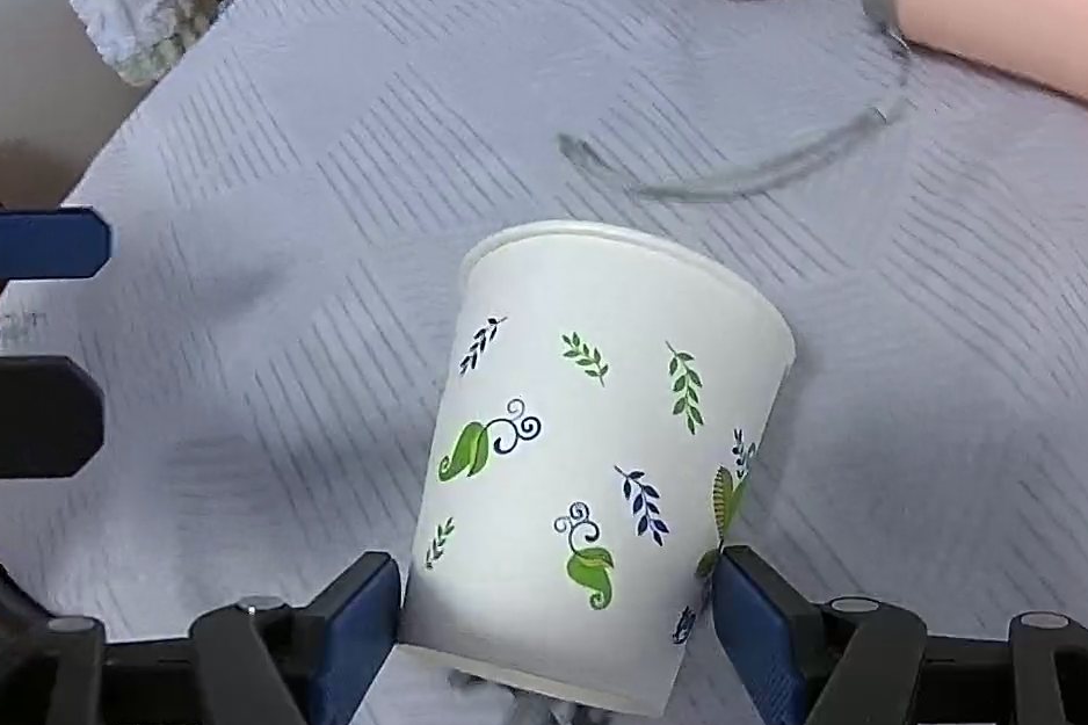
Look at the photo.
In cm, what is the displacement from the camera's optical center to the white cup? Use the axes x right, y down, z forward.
[0.9, -0.1, 13.2]

